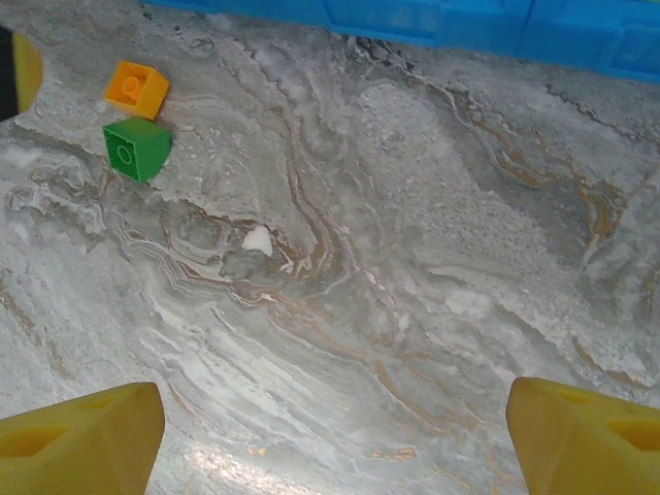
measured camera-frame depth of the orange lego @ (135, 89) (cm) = 28
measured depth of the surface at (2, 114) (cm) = 18
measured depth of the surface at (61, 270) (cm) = 30
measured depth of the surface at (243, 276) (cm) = 26
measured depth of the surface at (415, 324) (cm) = 23
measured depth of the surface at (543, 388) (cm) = 8
